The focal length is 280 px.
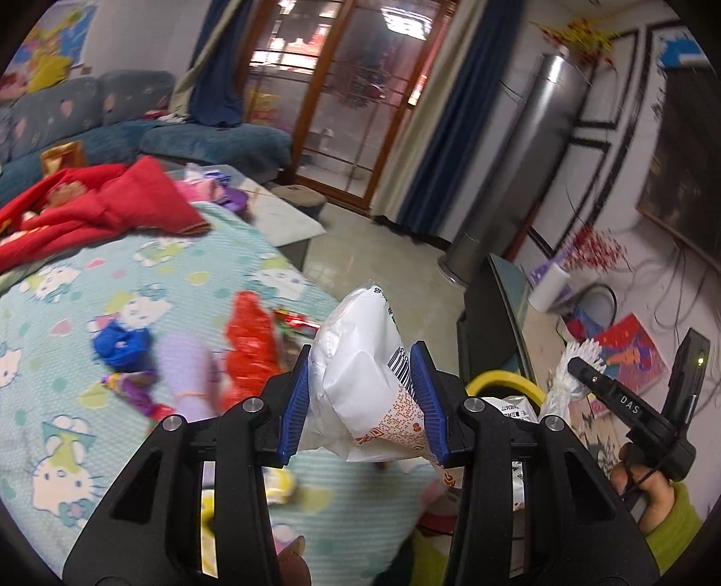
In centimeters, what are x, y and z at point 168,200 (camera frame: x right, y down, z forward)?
(-31.5, -14.3, 36.2)

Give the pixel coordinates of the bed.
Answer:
[67,360]

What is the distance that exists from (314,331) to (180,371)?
164 mm

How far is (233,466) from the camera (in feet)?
0.16

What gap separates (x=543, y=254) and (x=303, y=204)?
145.7 centimetres

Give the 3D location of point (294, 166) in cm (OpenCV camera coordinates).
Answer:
(-58.9, -108.5, 227.6)

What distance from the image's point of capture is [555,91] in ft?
3.47

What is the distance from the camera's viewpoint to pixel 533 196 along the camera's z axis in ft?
4.97

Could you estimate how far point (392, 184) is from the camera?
1.97 metres

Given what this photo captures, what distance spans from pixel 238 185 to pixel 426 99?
4.600ft

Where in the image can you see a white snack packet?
(360, 355)

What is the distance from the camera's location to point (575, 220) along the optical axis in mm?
1151

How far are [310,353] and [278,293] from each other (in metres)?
0.28

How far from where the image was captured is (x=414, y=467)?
8.76 inches

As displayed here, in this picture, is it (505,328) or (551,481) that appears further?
(505,328)

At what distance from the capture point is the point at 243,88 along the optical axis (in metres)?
1.92

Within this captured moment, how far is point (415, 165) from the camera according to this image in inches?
71.10

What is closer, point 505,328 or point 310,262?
point 505,328

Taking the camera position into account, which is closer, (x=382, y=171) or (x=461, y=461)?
(x=461, y=461)
